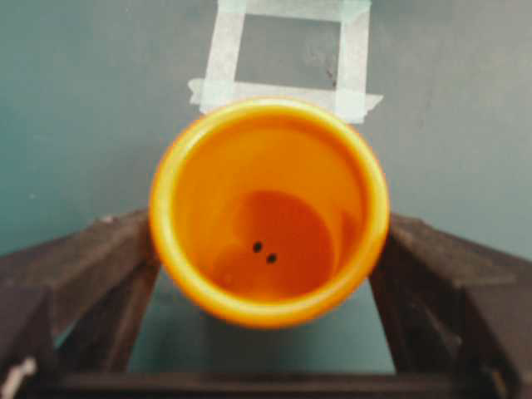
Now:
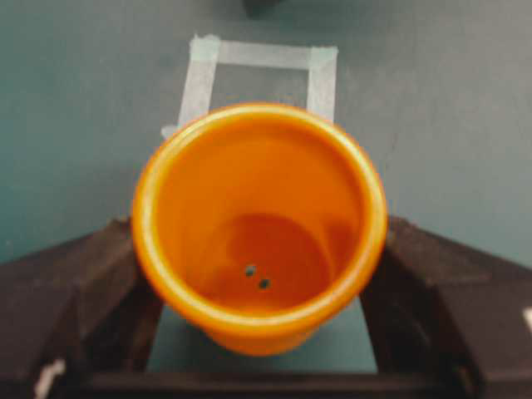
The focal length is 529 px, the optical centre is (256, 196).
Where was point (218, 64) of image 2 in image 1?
[246, 15]
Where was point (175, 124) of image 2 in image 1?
[203, 77]
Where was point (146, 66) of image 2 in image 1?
[172, 18]
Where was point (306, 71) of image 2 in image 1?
[338, 23]
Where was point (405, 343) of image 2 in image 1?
on the gripper
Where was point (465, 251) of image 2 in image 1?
on the gripper
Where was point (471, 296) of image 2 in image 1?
on the gripper
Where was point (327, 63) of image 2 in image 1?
[359, 16]
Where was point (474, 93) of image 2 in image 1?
[513, 49]
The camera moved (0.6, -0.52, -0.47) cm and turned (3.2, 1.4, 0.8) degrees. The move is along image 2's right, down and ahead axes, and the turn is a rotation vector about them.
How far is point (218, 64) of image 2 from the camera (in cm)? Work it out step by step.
In image 1: (246, 15)
Lens distortion: small
With the camera's turn undone = (246, 15) rotated by (-3.2, -1.4, -0.8) degrees = (231, 48)
Shift in y = 48 - 64 = -16 px
Pixels from centre = 48 - 196 = -148 px
Depth = (focal length * move down - pixels from centre * move ahead) / shift = (529 * (-0.52) - (-148) * (-0.47)) / (-16) = (-275.08 - 69.56) / (-16) = -344.64 / (-16) = 21.5 cm
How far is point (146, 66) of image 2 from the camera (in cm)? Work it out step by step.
In image 1: (172, 18)
Lens distortion: small
With the camera's turn undone = (172, 18) rotated by (-3.2, -1.4, -0.8) degrees = (158, 51)
Shift in y = 51 - 66 = -15 px
Pixels from centre = 51 - 196 = -145 px
Depth = (focal length * move down - pixels from centre * move ahead) / shift = (529 * (-0.52) - (-145) * (-0.47)) / (-15) = (-275.08 - 68.15) / (-15) = -343.23 / (-15) = 22.9 cm
